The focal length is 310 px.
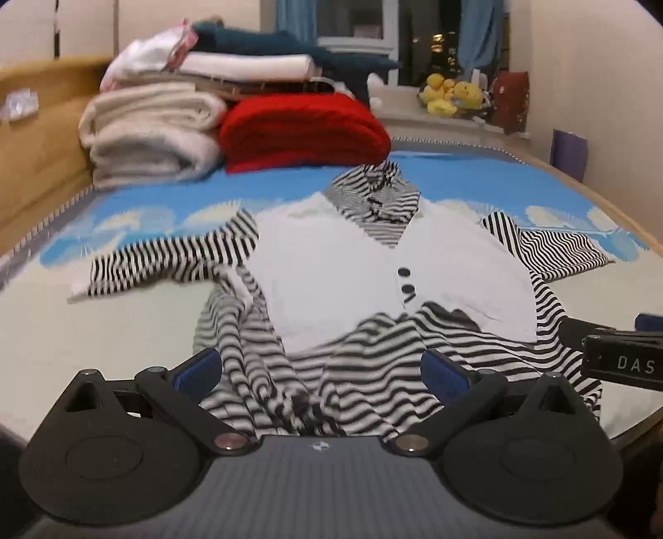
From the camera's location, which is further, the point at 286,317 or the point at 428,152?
the point at 428,152

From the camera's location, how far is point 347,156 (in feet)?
3.246

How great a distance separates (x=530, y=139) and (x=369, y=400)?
1782mm

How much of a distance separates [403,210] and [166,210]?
61.1 cm

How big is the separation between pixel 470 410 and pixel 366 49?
2.434 m

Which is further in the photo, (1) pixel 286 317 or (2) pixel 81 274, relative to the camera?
(2) pixel 81 274

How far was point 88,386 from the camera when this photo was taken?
7.1 cm

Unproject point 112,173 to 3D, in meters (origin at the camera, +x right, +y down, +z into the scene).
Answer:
(-0.798, -0.391, 0.924)

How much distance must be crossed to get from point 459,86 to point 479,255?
4.419 feet

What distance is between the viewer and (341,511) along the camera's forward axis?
0.041 meters

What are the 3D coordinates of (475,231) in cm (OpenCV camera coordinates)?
(31.7, -9.7, 59.0)

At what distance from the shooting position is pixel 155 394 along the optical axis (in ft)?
0.242

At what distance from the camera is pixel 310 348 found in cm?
36.2

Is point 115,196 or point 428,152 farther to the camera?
point 428,152

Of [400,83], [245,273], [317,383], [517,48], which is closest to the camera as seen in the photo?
[317,383]

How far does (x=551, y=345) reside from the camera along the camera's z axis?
33.4 centimetres

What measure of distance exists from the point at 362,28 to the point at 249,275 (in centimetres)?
222.4

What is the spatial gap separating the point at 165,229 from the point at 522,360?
0.741m

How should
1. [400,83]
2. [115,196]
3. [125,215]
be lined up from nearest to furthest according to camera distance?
[125,215] < [115,196] < [400,83]

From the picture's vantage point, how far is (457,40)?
163.2 centimetres

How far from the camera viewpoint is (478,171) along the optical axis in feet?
3.346

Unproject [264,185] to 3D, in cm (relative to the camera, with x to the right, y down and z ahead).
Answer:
(-17.3, -26.9, 86.9)

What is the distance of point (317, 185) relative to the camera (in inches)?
33.68
